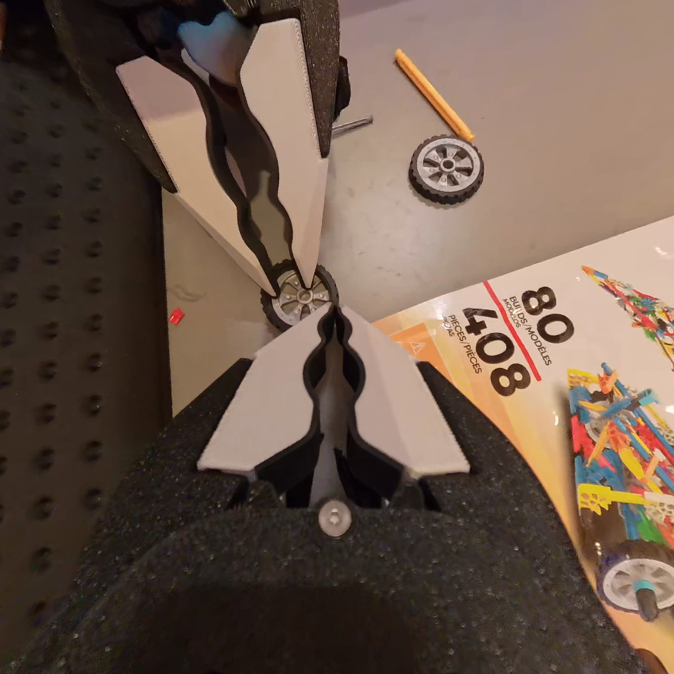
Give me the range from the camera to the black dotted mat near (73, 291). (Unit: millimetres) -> 155 mm.
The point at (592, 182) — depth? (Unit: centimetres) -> 17.6 cm.
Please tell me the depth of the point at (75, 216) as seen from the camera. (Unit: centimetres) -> 16.4 cm.
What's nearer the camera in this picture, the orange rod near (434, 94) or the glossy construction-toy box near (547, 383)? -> The glossy construction-toy box.
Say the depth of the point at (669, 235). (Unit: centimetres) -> 16.2 cm.
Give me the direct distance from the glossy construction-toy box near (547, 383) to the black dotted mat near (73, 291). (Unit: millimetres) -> 256 mm.
